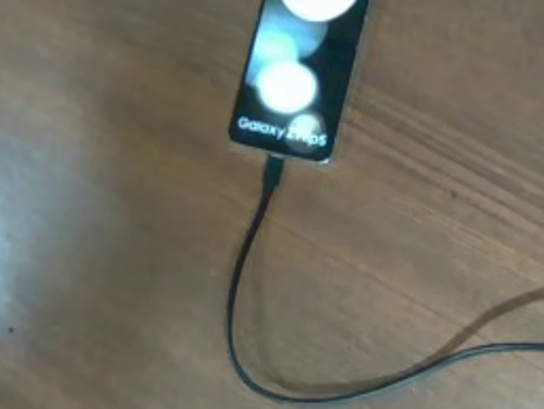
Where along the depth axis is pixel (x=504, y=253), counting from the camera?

~41.0 centimetres

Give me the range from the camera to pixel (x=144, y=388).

~45.9 centimetres

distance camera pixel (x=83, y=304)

~47.3 centimetres

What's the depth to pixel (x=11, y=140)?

~49.6 centimetres

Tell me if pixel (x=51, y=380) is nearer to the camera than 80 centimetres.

Yes

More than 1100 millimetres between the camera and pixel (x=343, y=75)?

No

